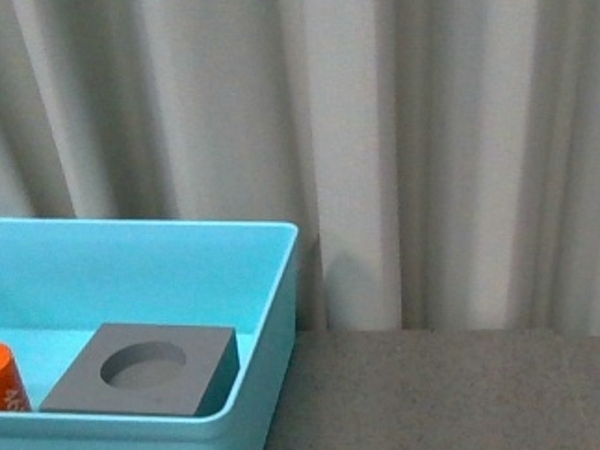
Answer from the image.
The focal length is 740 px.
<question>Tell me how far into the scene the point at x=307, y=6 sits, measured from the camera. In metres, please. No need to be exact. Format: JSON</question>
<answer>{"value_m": 0.53}</answer>
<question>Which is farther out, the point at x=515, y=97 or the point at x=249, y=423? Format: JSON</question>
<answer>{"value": "point at x=515, y=97"}</answer>
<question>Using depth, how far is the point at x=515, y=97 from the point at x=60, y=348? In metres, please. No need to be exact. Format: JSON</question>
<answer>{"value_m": 0.41}</answer>
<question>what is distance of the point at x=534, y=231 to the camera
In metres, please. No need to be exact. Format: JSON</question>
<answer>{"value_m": 0.59}</answer>
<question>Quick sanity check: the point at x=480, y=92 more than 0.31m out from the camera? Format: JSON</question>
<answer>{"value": true}</answer>
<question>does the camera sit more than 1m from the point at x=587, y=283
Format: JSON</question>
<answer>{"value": false}</answer>
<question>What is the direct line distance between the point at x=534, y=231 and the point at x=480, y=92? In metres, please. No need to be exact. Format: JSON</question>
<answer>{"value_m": 0.12}</answer>
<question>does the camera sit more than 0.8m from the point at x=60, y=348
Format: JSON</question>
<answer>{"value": false}</answer>
